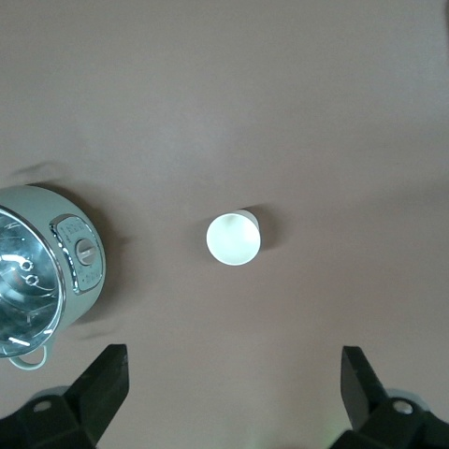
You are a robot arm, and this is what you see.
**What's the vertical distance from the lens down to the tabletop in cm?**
57.5 cm

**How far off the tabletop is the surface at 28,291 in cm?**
10.0 cm

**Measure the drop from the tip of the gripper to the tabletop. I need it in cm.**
43.1 cm

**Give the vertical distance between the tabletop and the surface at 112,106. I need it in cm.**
0.0 cm

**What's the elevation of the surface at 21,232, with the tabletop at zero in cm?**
10.4 cm

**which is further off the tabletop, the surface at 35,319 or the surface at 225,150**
the surface at 35,319

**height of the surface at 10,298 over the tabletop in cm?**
10.6 cm

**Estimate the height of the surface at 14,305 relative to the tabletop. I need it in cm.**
10.4 cm

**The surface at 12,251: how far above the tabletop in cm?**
10.6 cm

